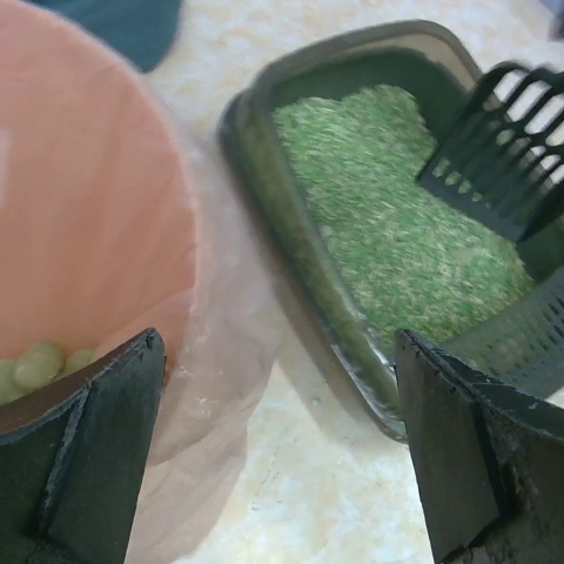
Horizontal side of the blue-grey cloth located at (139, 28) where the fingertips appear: right
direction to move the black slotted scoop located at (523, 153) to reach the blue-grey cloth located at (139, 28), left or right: left
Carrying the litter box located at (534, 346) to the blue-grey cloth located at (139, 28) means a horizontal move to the left in the frame.
